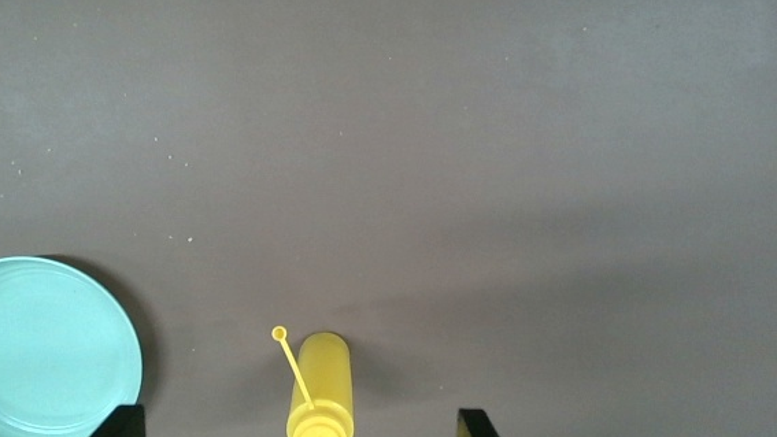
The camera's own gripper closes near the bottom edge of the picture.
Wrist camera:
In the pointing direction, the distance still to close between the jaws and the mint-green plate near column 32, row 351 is 0.33 m.
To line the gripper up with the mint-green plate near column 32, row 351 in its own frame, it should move 0.28 m to the left and 0.10 m down.
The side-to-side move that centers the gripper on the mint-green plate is 0.28 m to the left.
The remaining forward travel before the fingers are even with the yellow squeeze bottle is 0.20 m.
